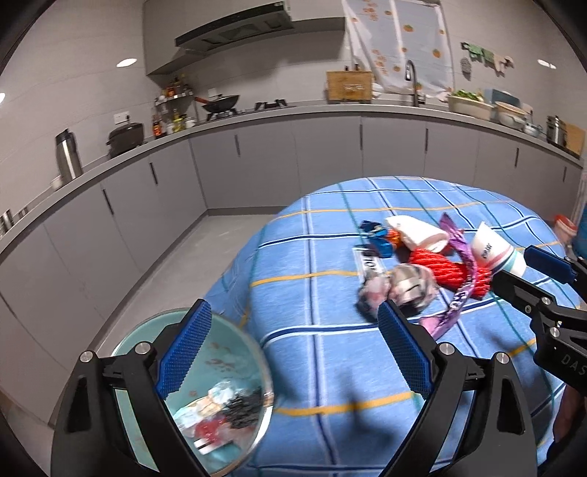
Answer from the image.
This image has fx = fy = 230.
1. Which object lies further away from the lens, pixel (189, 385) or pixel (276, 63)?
Pixel (276, 63) is the more distant one.
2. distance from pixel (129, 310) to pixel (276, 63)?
Looks like 2137 mm.
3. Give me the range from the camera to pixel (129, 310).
1013 mm, roughly.
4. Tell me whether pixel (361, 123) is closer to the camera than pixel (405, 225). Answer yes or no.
No
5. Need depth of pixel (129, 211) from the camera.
I'd estimate 1034 mm.
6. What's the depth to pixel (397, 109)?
1085 mm, roughly.
